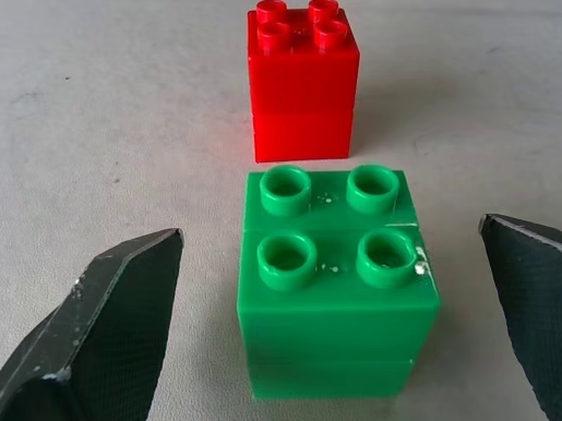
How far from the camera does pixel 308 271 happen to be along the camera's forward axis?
0.070 meters

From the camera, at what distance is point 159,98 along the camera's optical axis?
6.32 inches

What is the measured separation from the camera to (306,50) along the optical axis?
11.5 cm

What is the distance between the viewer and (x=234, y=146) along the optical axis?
14.2 cm

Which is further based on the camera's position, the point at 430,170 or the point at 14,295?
the point at 430,170

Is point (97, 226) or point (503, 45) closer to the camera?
point (97, 226)

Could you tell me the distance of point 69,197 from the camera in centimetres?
12.7

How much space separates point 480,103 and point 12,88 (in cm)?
17.6

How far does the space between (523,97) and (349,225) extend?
0.393 feet

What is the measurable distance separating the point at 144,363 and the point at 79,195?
6.9 cm

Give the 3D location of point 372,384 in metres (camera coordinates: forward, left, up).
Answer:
(0.085, -0.018, -0.035)

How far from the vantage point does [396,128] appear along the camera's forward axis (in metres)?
0.147

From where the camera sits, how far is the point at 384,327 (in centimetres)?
7.3

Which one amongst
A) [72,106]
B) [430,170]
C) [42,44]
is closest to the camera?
[430,170]

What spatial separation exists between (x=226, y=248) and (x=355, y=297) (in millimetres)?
52

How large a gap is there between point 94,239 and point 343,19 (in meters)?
0.093

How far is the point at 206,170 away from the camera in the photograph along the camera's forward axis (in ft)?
0.441

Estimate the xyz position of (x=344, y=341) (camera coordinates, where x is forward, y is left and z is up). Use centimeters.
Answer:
(7.6, -1.1, -2.3)

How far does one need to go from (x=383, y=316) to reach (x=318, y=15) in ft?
0.283

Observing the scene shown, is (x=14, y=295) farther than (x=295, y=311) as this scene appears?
Yes

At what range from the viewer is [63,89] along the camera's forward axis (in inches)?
6.52

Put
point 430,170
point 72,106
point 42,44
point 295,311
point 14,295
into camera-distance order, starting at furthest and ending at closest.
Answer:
point 42,44 → point 72,106 → point 430,170 → point 14,295 → point 295,311

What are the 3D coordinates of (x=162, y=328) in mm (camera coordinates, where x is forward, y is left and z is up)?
(87, 24, -24)
